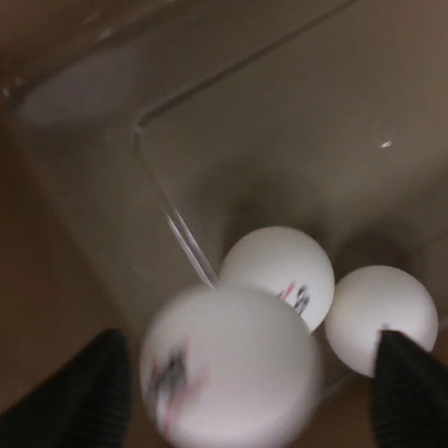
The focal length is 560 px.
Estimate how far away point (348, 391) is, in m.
0.217
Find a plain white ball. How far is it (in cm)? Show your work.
Pixel: (382, 299)
Endpoints: (327, 339), (429, 294)
Size in pixels = √((429 − 327)² + (339 − 294)²) = 111 px
Physical size ≈ 3.8 cm
Depth = focal length × physical size ÷ size in pixels = 560 × 3.8 ÷ 111 = 19.2 cm
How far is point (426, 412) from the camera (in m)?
0.089
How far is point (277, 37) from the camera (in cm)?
20.8
